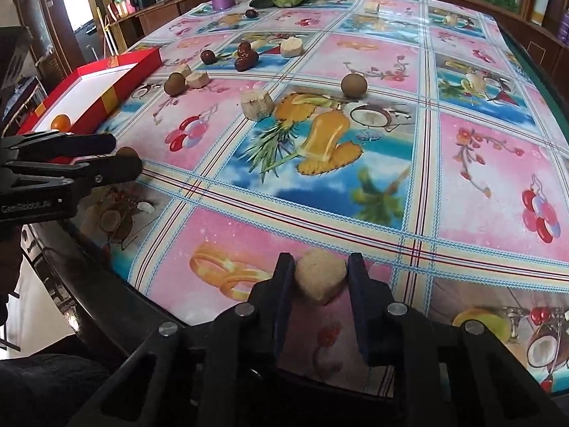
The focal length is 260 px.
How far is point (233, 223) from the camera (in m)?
0.143
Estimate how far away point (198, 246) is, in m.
0.134
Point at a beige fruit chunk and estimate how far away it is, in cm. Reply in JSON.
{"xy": [321, 277], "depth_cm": 11.2}
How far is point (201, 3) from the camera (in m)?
1.147
